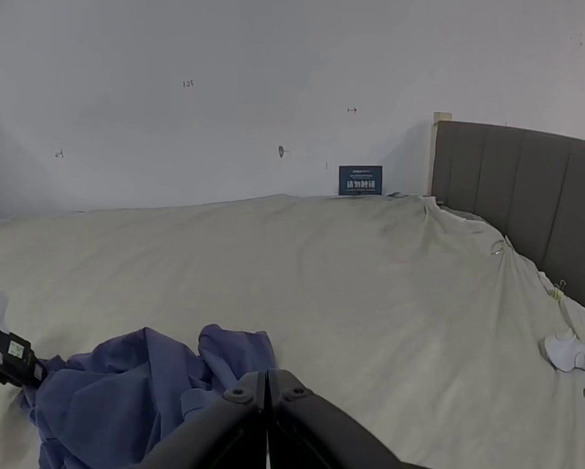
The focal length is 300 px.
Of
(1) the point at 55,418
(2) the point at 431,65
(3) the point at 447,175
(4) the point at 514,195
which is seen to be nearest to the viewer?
(1) the point at 55,418

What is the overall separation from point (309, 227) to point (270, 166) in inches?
16.37

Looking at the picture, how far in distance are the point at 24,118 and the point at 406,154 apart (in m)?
1.690

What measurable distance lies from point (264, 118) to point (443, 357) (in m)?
0.968

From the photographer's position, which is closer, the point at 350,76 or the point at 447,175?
the point at 447,175

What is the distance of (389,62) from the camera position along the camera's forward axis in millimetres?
1002

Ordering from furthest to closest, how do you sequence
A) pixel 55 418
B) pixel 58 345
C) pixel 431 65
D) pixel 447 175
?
pixel 431 65 > pixel 447 175 > pixel 58 345 > pixel 55 418

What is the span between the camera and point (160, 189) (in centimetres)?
113.0

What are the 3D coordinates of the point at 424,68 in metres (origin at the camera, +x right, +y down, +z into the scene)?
(0.521, -0.643, 1.010)

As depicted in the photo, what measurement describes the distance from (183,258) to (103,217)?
550 millimetres

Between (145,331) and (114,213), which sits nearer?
(145,331)

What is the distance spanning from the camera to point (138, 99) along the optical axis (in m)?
0.998

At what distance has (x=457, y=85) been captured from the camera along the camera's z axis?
1.033 meters

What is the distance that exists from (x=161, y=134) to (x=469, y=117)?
124.1 cm

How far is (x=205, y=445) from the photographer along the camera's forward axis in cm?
5.9

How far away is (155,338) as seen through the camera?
28.6 cm

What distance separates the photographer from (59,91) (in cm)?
94.1

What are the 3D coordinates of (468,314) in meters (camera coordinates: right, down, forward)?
(0.283, 0.125, 0.426)

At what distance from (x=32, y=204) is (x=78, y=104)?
1.822ft

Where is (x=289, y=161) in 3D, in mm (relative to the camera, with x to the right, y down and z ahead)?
(-9, -272, 1124)

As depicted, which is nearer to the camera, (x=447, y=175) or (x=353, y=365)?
(x=353, y=365)

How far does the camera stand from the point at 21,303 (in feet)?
1.446

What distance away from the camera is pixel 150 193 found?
1131 mm
